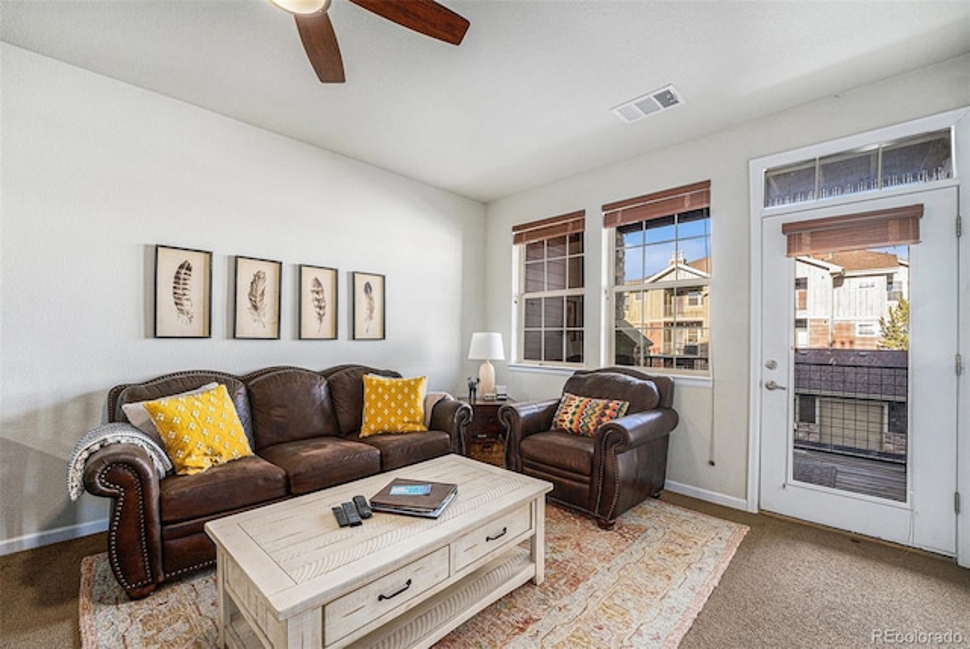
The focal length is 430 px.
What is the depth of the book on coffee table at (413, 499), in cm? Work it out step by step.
Endpoints: (374, 495), (451, 502)
True size ≈ 33.2 cm
Size in pixels = √((451 − 374)² + (502 − 495)²) = 77 px
Distance from the camera = focal length × true size ÷ size in pixels = 430 × 33.2 ÷ 77 = 185.4 cm
